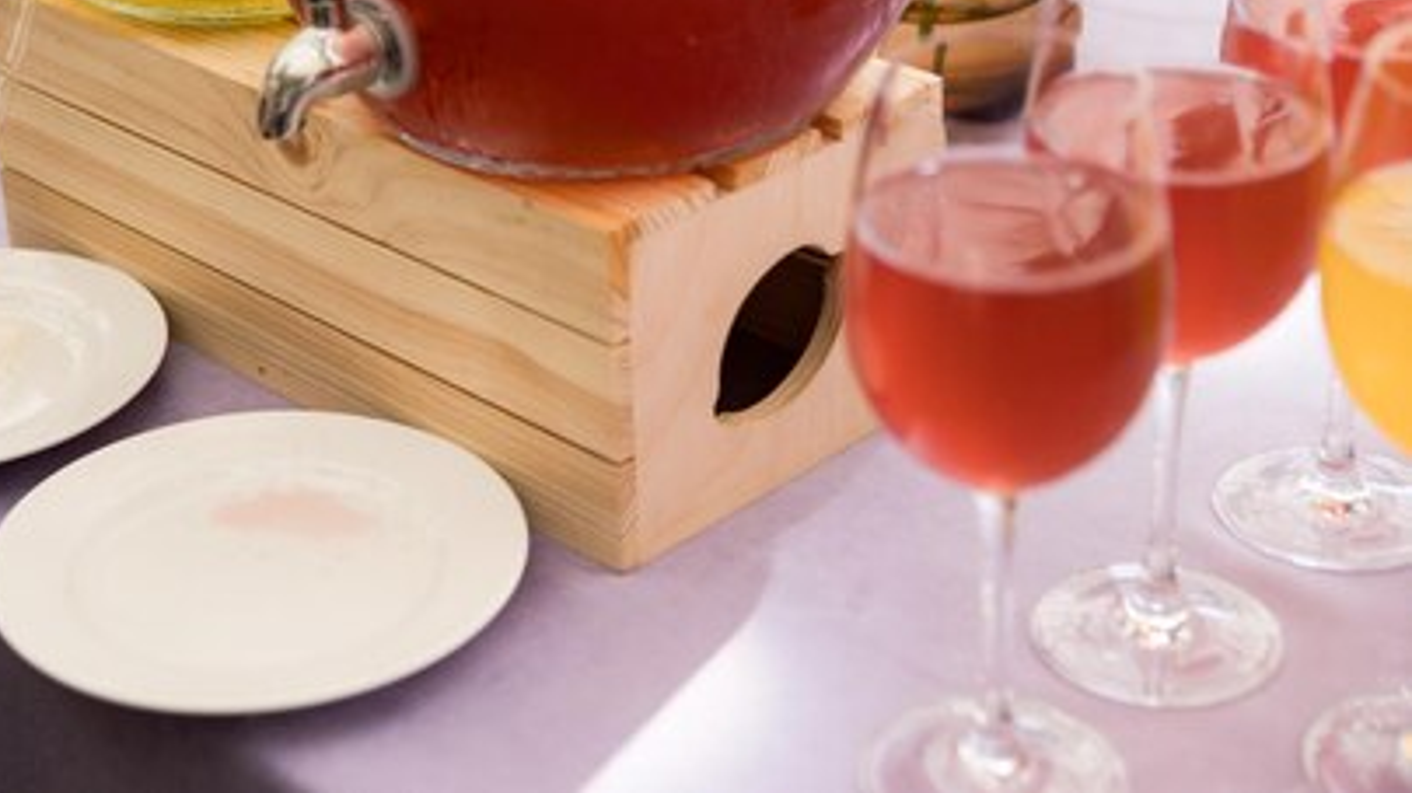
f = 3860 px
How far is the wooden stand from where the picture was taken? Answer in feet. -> Approximately 4.1 feet.
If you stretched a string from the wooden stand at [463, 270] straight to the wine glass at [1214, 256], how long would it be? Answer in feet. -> Approximately 0.9 feet.
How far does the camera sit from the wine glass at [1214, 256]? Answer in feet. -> Approximately 3.5 feet.
